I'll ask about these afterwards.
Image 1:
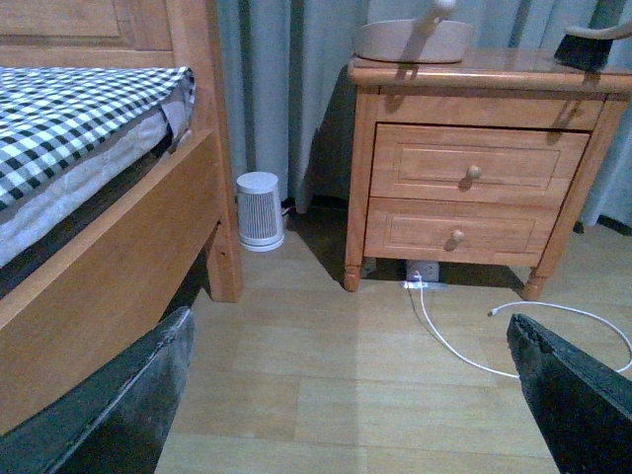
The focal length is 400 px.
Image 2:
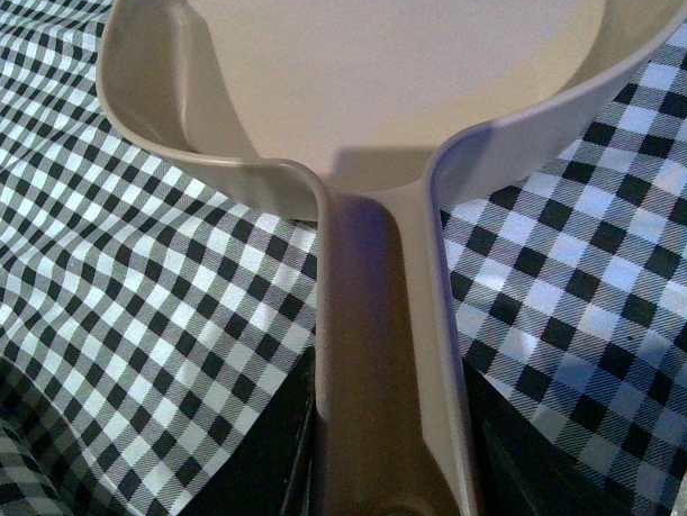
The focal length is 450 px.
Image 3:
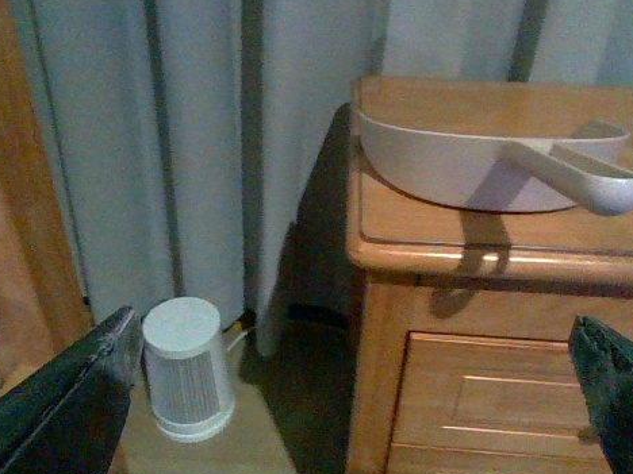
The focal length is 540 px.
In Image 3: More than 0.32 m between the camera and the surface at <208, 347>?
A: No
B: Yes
B
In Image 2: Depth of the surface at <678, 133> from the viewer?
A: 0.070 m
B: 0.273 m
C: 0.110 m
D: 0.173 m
D
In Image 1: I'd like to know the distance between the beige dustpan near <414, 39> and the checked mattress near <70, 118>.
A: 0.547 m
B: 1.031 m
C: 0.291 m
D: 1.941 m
A
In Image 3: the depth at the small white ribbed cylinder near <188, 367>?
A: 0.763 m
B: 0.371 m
A
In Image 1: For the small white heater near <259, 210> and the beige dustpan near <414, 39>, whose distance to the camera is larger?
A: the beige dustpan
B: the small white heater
B
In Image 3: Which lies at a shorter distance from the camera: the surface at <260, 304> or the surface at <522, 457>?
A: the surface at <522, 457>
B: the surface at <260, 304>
A
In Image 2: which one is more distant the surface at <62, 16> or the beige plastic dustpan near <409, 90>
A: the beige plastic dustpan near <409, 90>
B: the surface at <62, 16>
B
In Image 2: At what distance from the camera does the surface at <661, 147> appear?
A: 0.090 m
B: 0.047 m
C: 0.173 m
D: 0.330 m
C
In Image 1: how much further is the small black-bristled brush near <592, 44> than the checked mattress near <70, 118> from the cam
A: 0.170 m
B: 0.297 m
B
